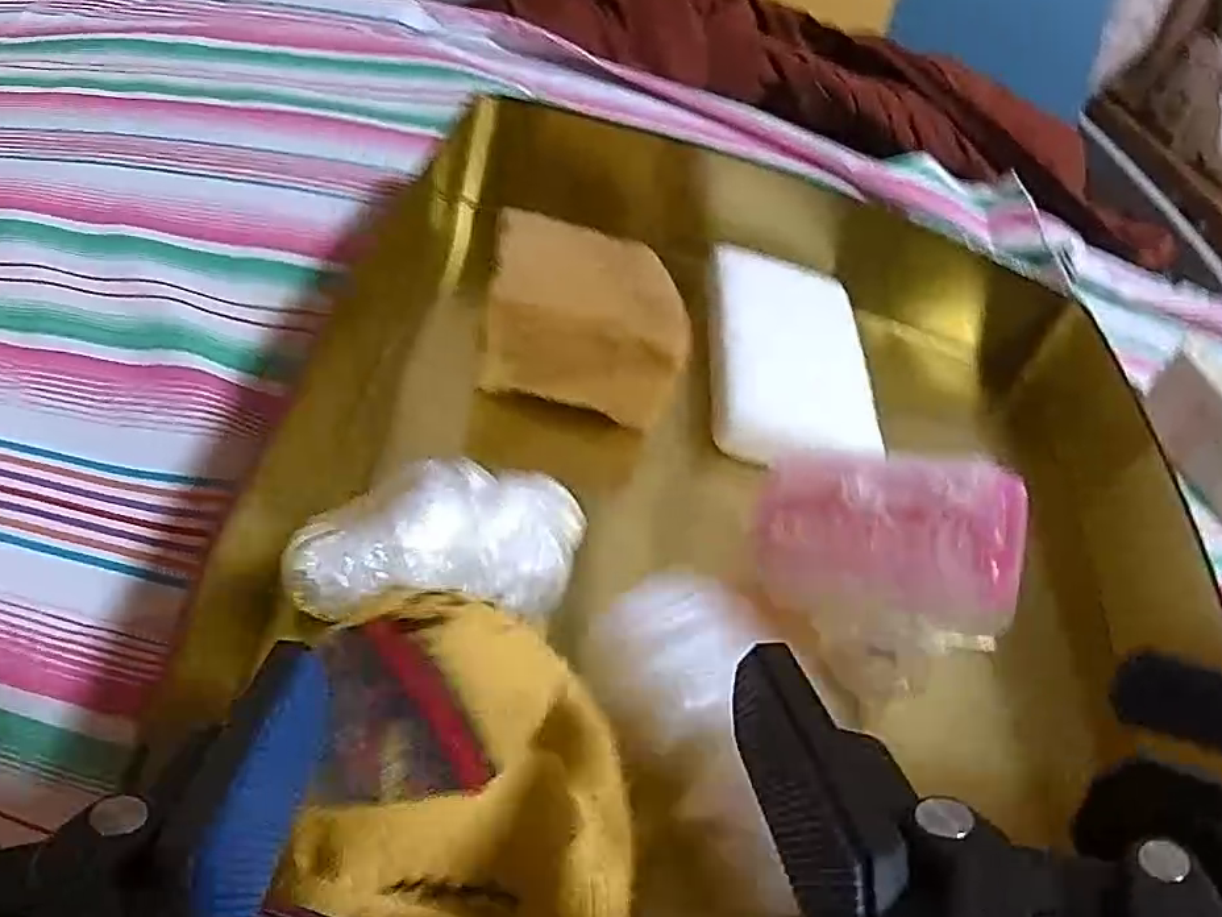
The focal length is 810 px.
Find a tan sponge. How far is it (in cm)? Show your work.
Position in the image: (581, 316)
Opposite edges: (488, 297), (691, 353)
Size in the image = √((691 - 488)² + (353 - 297)²) = 211 px
True size ≈ 6.1 cm
Depth = focal length × true size / size in the image = 810 × 6.1 / 211 = 23.4 cm
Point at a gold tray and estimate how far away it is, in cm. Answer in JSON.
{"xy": [1048, 362], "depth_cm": 30.1}
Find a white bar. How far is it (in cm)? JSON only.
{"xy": [792, 349], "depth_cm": 26.5}
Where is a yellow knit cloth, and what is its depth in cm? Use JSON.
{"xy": [508, 824], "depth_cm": 12.2}
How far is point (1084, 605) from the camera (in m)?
0.24
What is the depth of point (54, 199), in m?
0.28
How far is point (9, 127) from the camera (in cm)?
30.8
